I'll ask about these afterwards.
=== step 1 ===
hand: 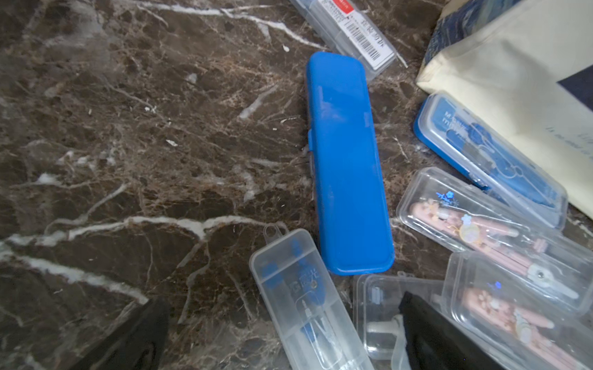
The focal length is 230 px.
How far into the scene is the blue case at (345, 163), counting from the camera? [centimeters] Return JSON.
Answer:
{"value_cm": 17.0}
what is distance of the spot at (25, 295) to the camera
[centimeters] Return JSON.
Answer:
{"value_cm": 11.4}
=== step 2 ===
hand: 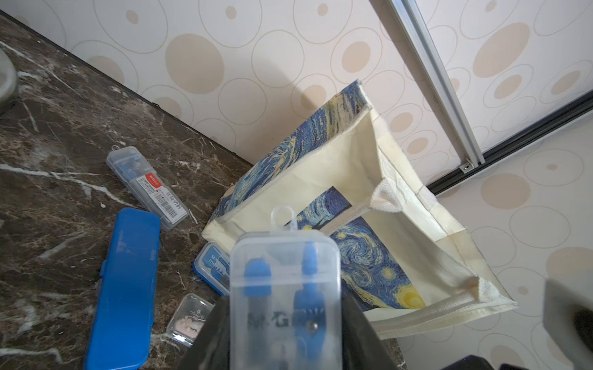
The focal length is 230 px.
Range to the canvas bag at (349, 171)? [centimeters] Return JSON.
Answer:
{"value_cm": 27.7}
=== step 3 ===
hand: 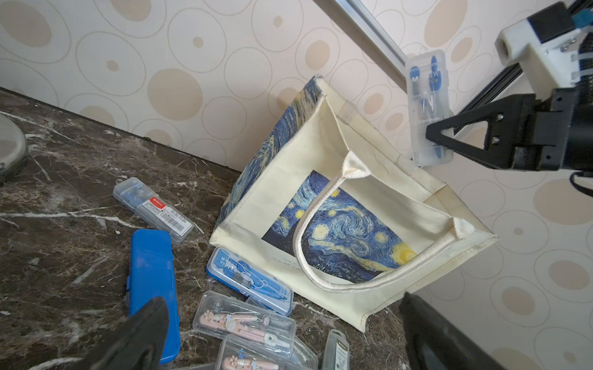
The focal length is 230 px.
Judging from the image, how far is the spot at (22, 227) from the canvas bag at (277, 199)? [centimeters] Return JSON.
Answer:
{"value_cm": 30.0}
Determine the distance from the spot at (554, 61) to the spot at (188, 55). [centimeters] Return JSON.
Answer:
{"value_cm": 50.7}
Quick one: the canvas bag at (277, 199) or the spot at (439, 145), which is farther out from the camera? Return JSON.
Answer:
{"value": "canvas bag at (277, 199)"}
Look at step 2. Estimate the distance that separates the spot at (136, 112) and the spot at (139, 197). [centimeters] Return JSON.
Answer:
{"value_cm": 16.5}
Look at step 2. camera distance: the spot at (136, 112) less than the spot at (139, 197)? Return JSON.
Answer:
{"value": false}
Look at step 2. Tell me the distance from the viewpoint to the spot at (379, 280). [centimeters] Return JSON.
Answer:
{"value_cm": 36.5}
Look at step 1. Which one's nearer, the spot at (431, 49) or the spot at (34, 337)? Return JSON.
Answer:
{"value": "spot at (34, 337)"}
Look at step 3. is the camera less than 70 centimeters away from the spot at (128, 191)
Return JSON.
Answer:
{"value": true}
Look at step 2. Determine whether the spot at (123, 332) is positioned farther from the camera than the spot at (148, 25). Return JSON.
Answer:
{"value": false}
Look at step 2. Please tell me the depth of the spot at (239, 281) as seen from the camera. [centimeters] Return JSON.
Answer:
{"value_cm": 8.3}
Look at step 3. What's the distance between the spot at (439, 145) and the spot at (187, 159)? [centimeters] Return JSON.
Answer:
{"value_cm": 46.6}
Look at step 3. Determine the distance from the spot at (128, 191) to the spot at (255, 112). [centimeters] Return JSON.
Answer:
{"value_cm": 31.3}
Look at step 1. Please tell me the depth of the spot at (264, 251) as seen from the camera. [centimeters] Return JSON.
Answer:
{"value_cm": 13.9}
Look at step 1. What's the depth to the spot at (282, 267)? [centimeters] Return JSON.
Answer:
{"value_cm": 14.1}
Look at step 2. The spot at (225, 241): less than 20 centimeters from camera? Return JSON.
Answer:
{"value": false}
